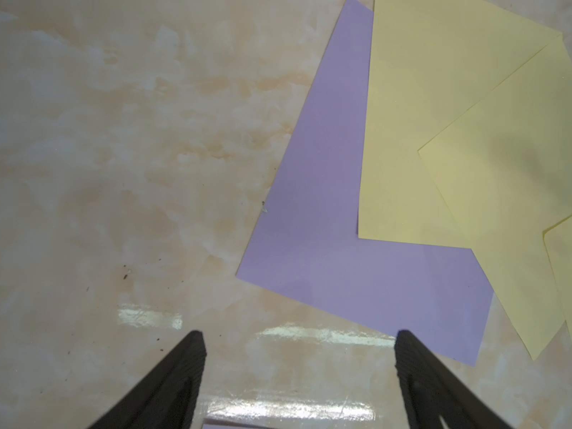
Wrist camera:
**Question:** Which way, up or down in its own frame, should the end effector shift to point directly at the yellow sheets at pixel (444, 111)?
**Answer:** up

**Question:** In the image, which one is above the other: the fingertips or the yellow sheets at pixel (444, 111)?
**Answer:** the yellow sheets at pixel (444, 111)

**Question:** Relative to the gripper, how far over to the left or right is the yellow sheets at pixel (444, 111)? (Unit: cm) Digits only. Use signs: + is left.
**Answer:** -11.2

